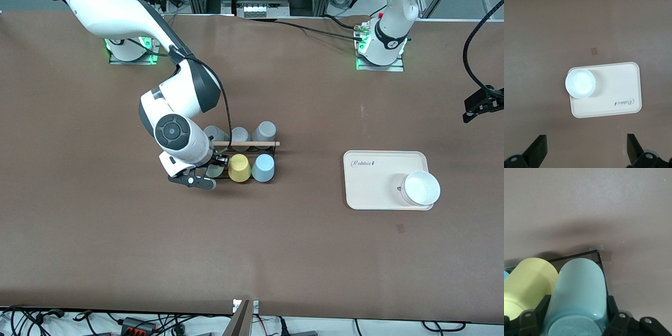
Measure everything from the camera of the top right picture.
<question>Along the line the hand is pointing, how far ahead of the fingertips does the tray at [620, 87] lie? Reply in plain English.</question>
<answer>Ignoring sideways offset, the tray at [620, 87] is ahead of the fingertips along the gripper's pointing direction by 42.6 cm.</answer>
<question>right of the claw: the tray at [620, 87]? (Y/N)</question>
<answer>Y</answer>
